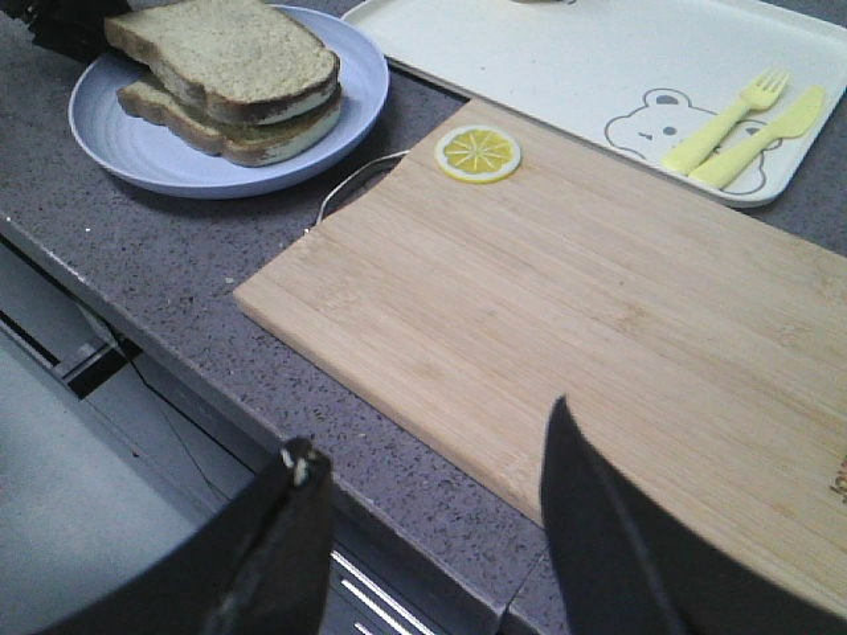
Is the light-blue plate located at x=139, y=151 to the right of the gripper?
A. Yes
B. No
B

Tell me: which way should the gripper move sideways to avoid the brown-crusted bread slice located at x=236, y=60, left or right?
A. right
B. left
A

